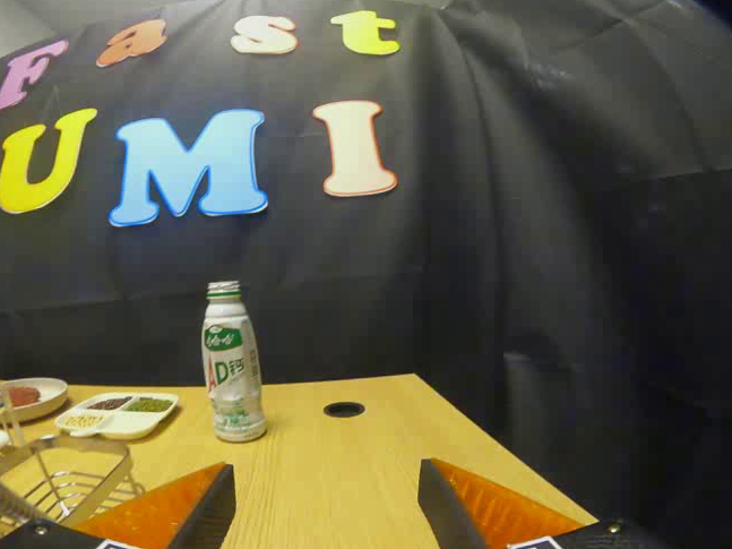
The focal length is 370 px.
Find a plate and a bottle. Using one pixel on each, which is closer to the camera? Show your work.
Plate: pixel (37, 380), depth: about 50.8 cm
Bottle: pixel (229, 341), depth: about 36.9 cm
Depths: 36.9 < 50.8
Answer: bottle
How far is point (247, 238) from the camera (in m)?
0.732
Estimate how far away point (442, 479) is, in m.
0.126
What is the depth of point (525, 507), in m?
0.096
